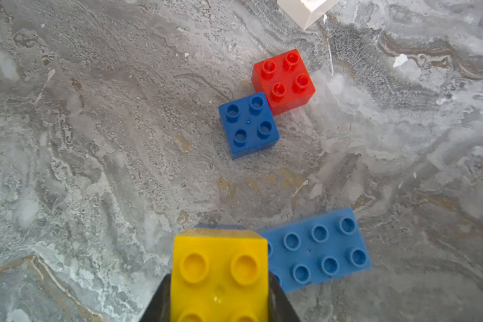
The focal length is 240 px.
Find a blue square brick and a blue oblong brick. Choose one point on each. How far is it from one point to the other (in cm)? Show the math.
Blue square brick: at (249, 124), depth: about 15.6 cm
Blue oblong brick: at (318, 252), depth: about 13.9 cm
Gap in the image plane: about 8.0 cm
Depth gap = 15.6 - 13.9 = 1.7 cm
Total distance = sqrt(gap in the image plane^2 + depth gap^2) = sqrt(8.0^2 + 1.7^2) = 8.2 cm
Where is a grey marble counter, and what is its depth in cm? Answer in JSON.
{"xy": [38, 124], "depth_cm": 18.2}
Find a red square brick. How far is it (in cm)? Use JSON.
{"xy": [284, 81], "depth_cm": 16.1}
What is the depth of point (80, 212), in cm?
16.6
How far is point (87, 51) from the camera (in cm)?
19.3
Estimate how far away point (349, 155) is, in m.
0.17
